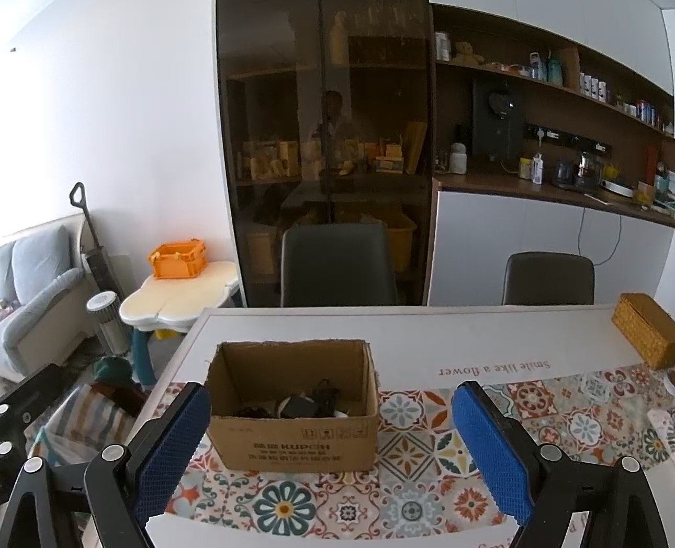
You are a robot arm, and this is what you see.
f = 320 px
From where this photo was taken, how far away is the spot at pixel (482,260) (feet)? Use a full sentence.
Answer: The range from the camera to the spot at pixel (482,260) is 4.0 feet.
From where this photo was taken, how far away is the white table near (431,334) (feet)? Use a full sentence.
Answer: The range from the camera to the white table near (431,334) is 2.4 feet.
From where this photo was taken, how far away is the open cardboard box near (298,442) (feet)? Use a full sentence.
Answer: The range from the camera to the open cardboard box near (298,442) is 1.2 feet.
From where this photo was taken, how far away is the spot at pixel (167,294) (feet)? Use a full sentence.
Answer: The range from the camera to the spot at pixel (167,294) is 4.7 feet.
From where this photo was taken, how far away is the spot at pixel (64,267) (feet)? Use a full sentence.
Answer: The range from the camera to the spot at pixel (64,267) is 5.1 feet.
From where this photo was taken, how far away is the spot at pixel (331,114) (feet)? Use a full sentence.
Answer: The range from the camera to the spot at pixel (331,114) is 3.8 feet.
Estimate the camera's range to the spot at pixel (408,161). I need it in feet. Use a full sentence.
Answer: The distance between the camera and the spot at pixel (408,161) comes out to 4.1 feet.
